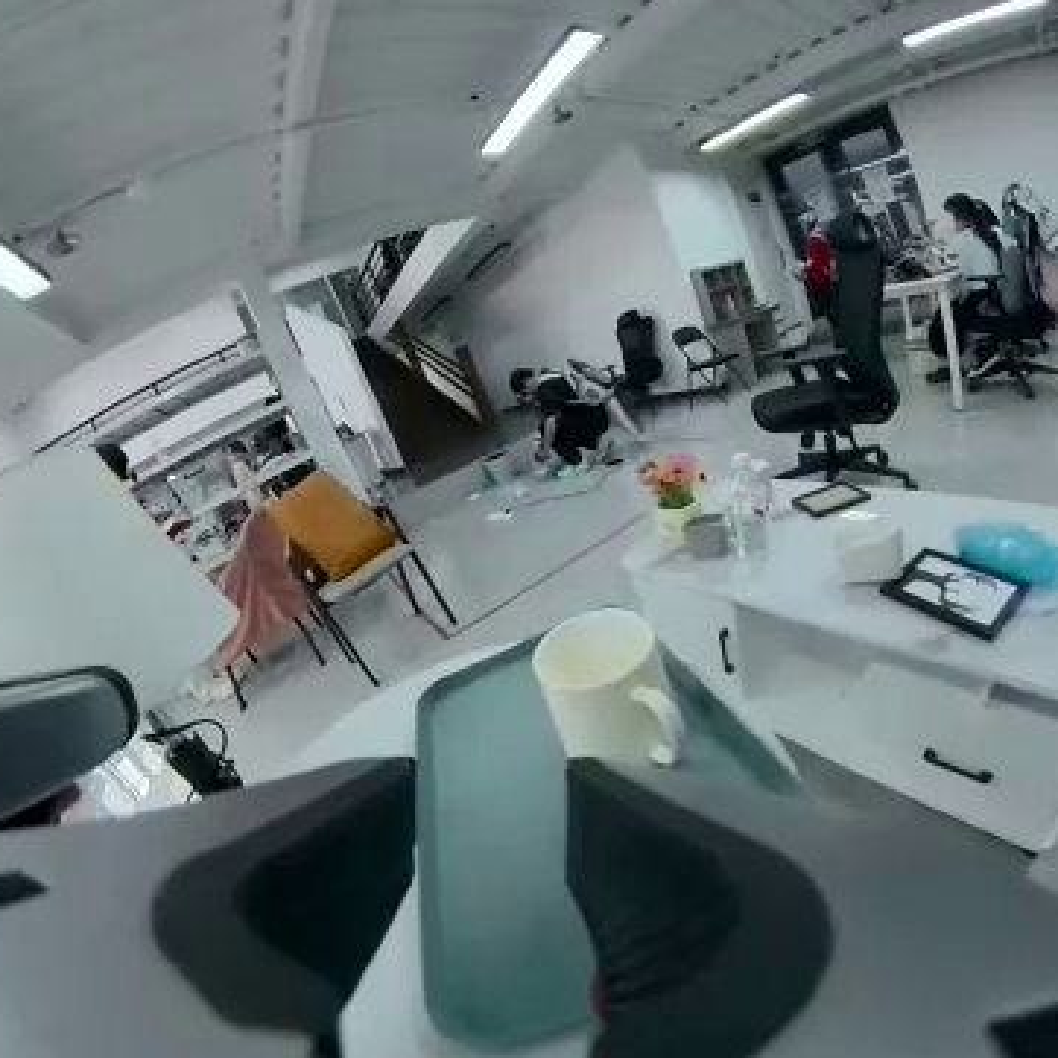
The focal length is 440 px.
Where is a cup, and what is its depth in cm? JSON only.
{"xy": [603, 685], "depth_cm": 24.5}
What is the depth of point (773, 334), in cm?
389.9
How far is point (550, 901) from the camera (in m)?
0.215
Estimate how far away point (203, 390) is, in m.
3.033
